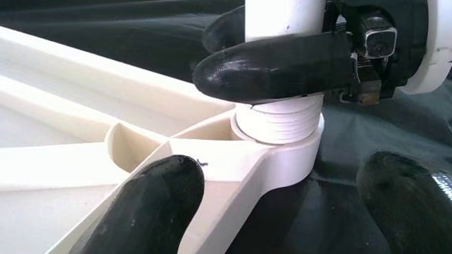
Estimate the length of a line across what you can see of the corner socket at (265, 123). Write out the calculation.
True size ≈ 4.9 cm
Opposite edges: (232, 127), (319, 117)
Apparent size = √((319 - 232)² + (127 - 117)²) = 88 px
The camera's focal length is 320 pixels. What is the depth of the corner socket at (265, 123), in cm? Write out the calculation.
Distance = focal length · true size / apparent size = 320 · 4.9 / 88 = 17.8 cm
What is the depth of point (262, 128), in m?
0.173
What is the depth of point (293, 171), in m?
0.203
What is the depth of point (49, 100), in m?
0.217
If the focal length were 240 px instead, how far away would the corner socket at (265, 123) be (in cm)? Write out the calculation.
Distance = focal length · true size / apparent size = 240 · 4.9 / 88 = 13.4 cm
